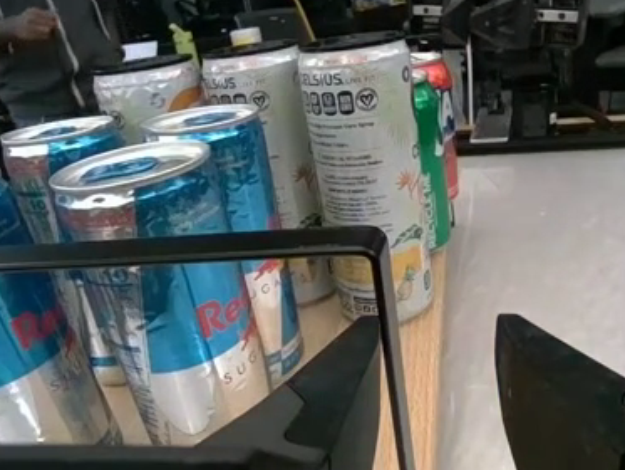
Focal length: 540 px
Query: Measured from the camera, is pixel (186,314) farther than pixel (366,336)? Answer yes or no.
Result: yes
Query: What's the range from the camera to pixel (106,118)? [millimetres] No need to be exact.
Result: 294
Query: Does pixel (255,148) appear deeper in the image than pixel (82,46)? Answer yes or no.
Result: no
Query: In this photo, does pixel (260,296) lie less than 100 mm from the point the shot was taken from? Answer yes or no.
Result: no
